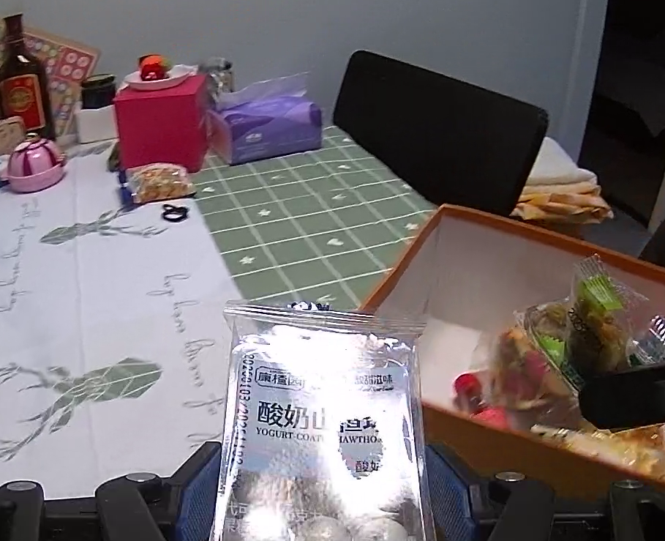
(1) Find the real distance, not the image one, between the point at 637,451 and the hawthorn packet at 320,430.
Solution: Around 25.2 cm, point to point.
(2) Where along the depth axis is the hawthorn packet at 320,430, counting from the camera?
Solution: The depth is 14.5 cm.
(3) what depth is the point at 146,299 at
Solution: Roughly 50.0 cm.
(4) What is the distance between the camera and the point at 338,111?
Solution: Its depth is about 95.3 cm.
